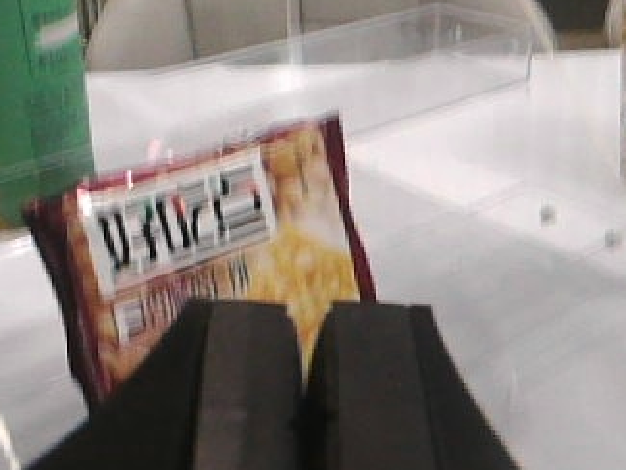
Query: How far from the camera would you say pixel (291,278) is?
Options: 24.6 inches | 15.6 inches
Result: 15.6 inches
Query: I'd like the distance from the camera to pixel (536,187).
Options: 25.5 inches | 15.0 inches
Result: 25.5 inches
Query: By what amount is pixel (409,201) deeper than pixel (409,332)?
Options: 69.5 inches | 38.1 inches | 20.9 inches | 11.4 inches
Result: 20.9 inches
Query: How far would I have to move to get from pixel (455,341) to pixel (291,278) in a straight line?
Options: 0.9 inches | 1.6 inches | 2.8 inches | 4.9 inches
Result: 4.9 inches
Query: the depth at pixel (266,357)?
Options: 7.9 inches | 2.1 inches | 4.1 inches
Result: 4.1 inches
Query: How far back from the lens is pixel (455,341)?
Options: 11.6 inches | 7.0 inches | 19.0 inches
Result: 19.0 inches
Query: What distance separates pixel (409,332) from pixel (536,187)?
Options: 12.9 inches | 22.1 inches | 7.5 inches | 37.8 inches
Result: 22.1 inches
